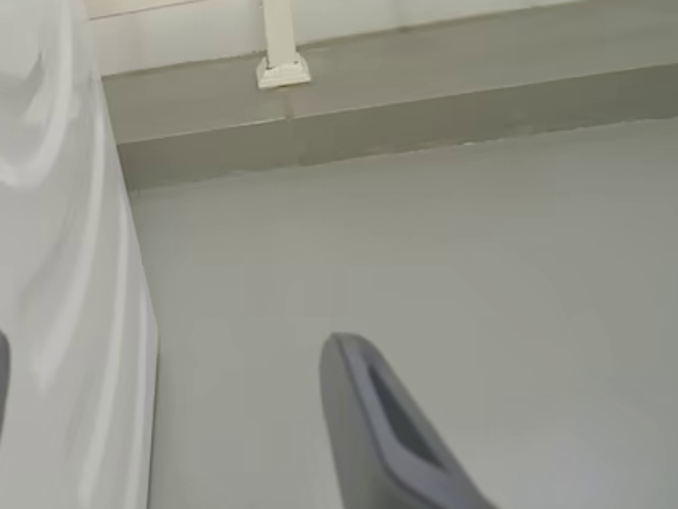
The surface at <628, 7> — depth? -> 114.8 centimeters.
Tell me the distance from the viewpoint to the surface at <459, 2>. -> 112.9 centimeters.
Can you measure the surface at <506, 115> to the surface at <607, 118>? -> 12.0 centimeters.
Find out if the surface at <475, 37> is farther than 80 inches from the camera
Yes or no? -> No.
